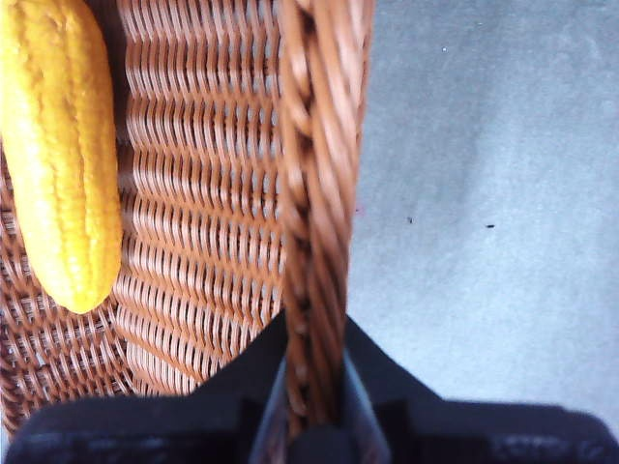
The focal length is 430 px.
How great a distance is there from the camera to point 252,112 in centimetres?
17.0

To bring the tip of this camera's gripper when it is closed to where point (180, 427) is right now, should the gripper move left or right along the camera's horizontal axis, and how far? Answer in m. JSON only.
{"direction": "left", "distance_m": 0.016}

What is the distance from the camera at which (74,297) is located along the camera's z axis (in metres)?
0.21

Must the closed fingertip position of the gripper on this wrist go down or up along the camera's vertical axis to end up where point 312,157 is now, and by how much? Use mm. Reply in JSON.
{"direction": "up", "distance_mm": 41}

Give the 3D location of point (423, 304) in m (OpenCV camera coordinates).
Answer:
(0.077, 0.054, 0.318)

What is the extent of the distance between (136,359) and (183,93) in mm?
142

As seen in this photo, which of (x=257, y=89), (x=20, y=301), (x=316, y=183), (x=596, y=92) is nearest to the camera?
(x=316, y=183)

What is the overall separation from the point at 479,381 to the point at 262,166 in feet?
0.81

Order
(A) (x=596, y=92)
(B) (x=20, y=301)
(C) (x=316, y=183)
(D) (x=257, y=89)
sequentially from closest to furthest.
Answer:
(C) (x=316, y=183)
(D) (x=257, y=89)
(B) (x=20, y=301)
(A) (x=596, y=92)

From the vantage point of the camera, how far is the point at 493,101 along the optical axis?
28.9 centimetres

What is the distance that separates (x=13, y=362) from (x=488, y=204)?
0.985ft

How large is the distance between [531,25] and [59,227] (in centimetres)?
29.5

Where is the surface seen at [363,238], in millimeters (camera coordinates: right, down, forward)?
(33, 6, 314)

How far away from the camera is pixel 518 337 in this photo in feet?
1.03

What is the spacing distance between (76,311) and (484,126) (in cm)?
26.5

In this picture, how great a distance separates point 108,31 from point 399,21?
0.18 meters

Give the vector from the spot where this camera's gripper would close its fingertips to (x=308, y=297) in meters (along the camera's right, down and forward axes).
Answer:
(-0.002, -0.011, -0.036)

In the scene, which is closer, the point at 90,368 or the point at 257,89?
the point at 257,89

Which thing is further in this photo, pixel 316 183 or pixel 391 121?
pixel 391 121

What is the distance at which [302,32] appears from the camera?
87 millimetres

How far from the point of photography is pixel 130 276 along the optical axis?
22.8 centimetres

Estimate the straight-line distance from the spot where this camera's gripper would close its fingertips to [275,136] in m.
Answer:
0.07

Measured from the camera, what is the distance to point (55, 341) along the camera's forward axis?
0.24m

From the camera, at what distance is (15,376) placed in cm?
22.9

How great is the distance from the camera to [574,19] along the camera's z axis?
0.28 metres

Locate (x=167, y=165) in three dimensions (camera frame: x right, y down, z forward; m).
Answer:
(-0.068, -0.029, 0.198)

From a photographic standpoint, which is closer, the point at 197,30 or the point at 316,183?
the point at 316,183
